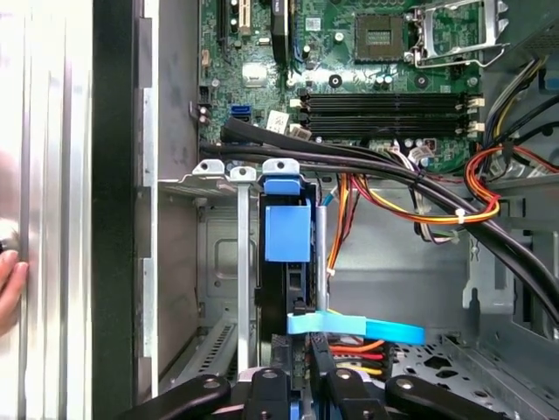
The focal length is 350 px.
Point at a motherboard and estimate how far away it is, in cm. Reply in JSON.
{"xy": [313, 70], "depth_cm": 30.2}
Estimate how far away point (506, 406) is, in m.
0.205
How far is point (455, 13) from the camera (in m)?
0.295
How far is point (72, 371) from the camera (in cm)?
32.4
